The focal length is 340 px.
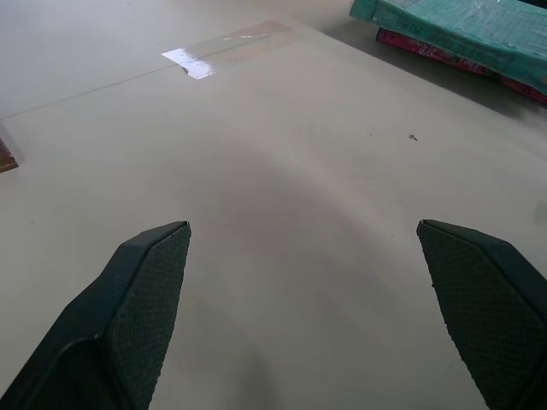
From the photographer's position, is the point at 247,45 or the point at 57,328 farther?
the point at 247,45

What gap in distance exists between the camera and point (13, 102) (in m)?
0.225

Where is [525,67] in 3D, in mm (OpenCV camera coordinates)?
(229, -127, 302)

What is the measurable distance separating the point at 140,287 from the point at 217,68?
0.262 m

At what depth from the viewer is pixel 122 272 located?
67mm

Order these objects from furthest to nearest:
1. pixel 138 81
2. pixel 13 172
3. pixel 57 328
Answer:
1. pixel 138 81
2. pixel 13 172
3. pixel 57 328

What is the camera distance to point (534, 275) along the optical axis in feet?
0.213

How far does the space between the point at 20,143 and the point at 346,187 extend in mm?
201

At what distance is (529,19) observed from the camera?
35.6 centimetres

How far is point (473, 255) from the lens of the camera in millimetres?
75

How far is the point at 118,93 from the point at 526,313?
0.267 meters

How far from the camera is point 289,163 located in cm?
21.6

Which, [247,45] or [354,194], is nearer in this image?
[354,194]

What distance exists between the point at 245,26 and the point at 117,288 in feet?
1.172

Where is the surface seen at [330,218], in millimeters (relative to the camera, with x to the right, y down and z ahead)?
(32, 7, 188)

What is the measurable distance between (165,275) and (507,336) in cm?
7.4

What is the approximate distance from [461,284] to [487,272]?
0.011 m

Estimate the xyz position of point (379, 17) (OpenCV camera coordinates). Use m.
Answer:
(0.109, -0.194, 0.343)

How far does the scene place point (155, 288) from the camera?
74 mm

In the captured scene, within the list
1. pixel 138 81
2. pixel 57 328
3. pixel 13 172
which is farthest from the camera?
pixel 138 81

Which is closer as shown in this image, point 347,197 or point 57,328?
point 57,328

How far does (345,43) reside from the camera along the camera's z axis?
1.170 feet

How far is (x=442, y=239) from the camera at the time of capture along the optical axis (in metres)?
0.089
